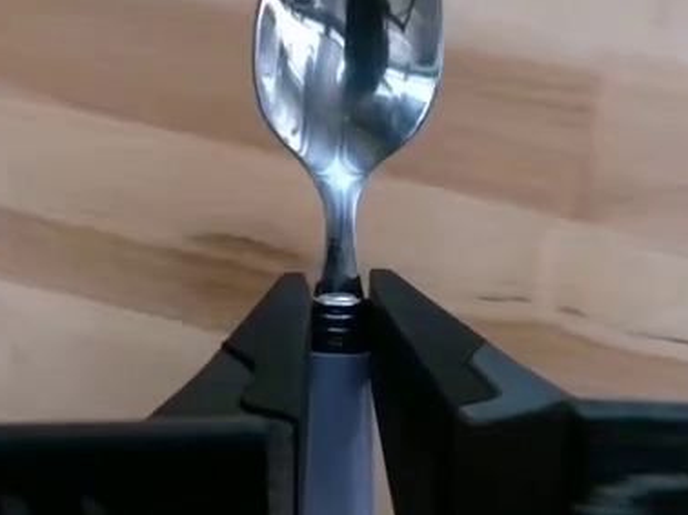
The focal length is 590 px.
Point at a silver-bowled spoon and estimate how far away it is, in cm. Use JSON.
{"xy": [348, 31], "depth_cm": 10.3}
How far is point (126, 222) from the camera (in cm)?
14.7
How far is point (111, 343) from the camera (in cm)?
14.4
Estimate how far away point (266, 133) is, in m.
0.150
